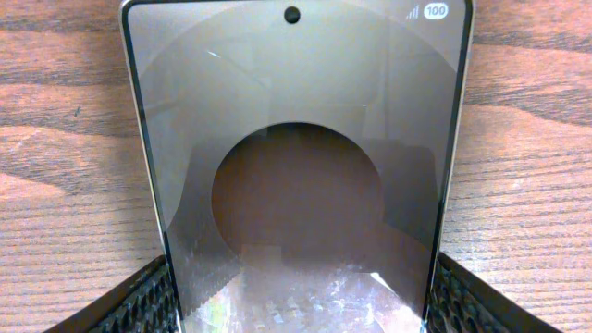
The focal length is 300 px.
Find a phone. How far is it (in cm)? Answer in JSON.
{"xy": [299, 92], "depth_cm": 6.7}
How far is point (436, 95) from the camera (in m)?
0.068
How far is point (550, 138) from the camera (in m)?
0.082
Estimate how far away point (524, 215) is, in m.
0.090
